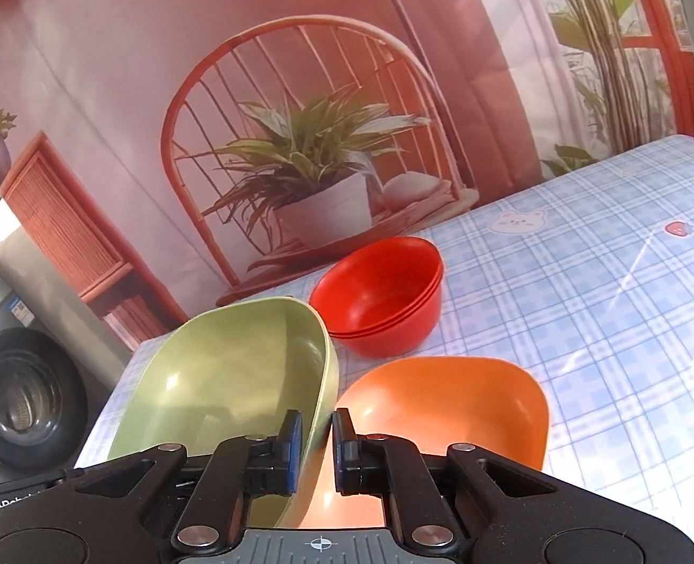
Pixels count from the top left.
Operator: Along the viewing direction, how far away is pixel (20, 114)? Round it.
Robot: 0.46 metres.
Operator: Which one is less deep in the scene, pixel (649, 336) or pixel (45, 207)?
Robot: Pixel (649, 336).
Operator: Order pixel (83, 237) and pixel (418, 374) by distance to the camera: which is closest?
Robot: Pixel (418, 374).
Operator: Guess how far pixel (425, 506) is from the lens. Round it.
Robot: 0.06 metres.
